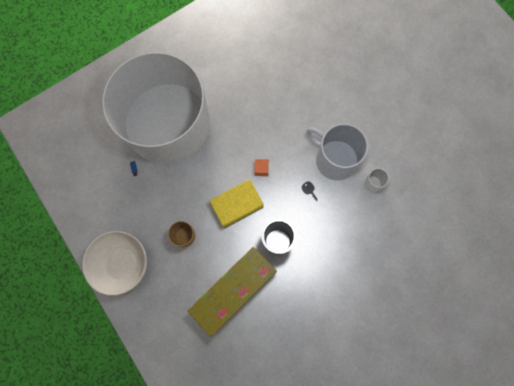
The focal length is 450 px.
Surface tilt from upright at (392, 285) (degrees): 90 degrees
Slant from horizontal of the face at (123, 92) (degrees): 88 degrees
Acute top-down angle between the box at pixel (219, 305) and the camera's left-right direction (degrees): 44 degrees
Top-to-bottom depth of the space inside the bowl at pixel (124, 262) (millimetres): 42 millimeters
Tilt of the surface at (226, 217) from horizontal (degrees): 1 degree
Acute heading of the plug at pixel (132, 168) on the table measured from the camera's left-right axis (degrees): 75 degrees
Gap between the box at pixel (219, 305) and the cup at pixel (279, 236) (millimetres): 14 millimeters
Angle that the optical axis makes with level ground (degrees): 78 degrees
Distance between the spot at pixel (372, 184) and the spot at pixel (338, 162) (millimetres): 94 millimeters
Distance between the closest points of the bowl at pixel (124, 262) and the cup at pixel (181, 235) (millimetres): 52 millimeters
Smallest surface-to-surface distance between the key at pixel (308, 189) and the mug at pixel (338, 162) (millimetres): 29 millimeters
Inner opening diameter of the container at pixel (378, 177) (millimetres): 36 millimeters
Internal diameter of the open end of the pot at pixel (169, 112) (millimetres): 182 millimeters
